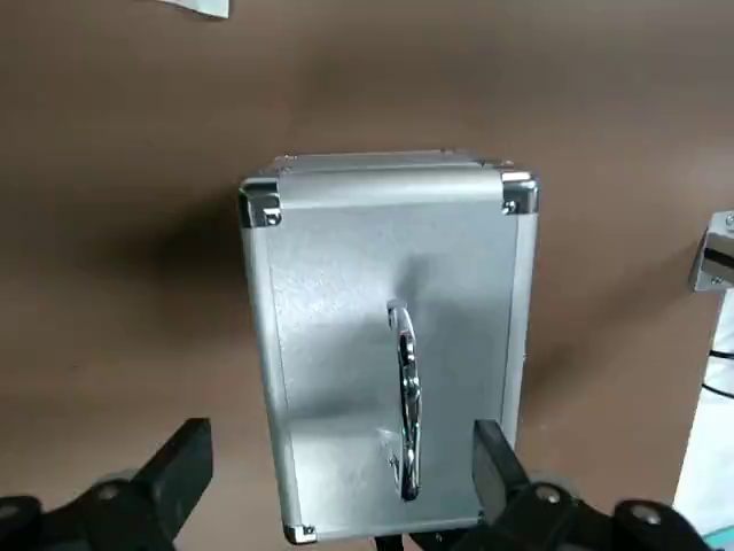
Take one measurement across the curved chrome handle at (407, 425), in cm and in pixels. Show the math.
True size: about 10.9 cm
Edge pixels: (402, 302), (411, 500)
Apparent size = sqrt((411 - 402)^2 + (500 - 302)^2) = 198 px
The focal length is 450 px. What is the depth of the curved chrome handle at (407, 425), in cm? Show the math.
Depth = focal length * true size / apparent size = 450 * 10.9 / 198 = 24.8 cm
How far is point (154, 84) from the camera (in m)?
0.334
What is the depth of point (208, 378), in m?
0.427
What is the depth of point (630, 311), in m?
0.437
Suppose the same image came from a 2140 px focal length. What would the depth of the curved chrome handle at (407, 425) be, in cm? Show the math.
Depth = focal length * true size / apparent size = 2140 * 10.9 / 198 = 117.8 cm
